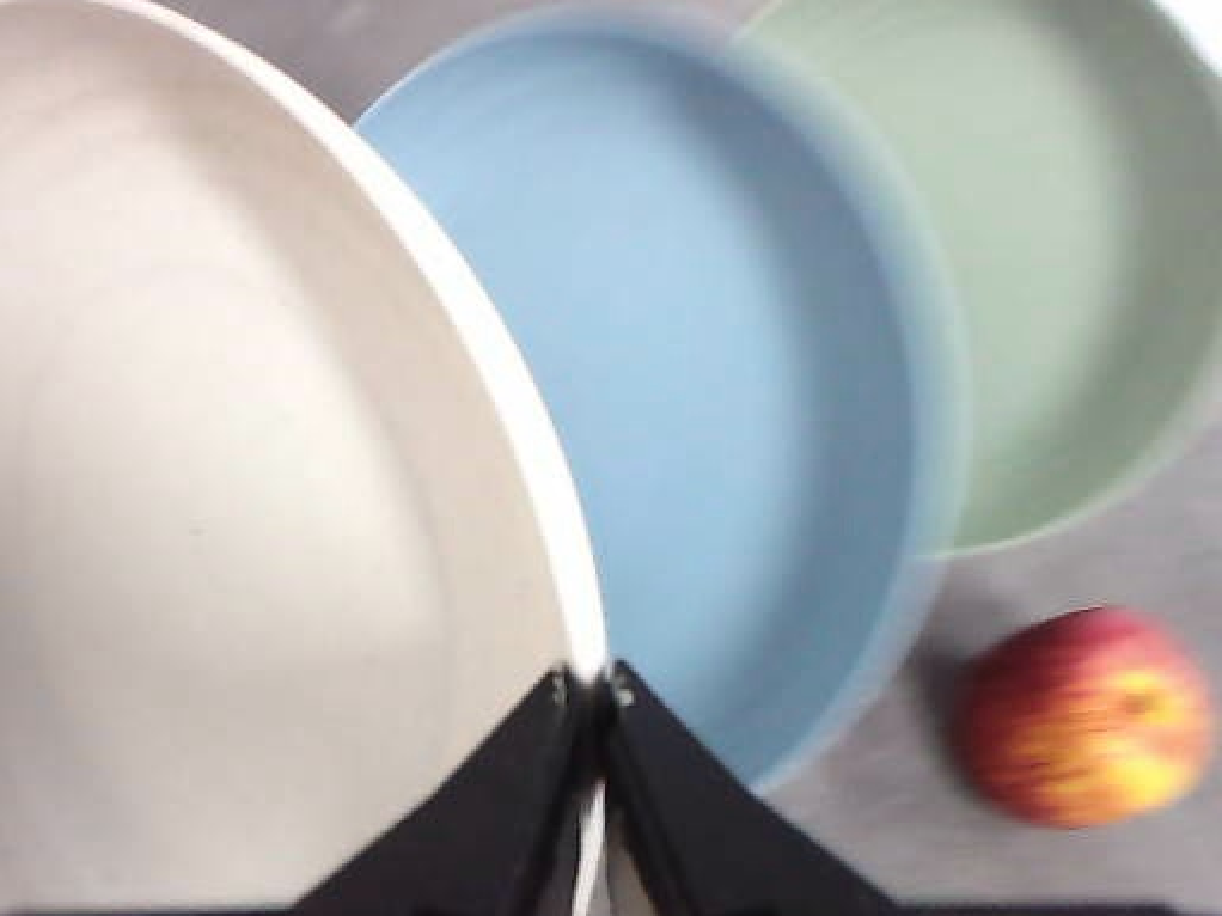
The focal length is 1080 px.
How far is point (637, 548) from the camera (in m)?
0.287
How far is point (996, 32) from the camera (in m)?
0.339
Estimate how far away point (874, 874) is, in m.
0.371
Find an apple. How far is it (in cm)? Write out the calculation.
Pixel: (1084, 716)
Endpoints: (1052, 619), (1108, 822)
Apparent size = √((1108 − 1052)² + (822 − 619)²) = 211 px
Physical size ≈ 6.9 cm
Distance = focal length × physical size ÷ apparent size = 1080 × 6.9 ÷ 211 = 35.3 cm
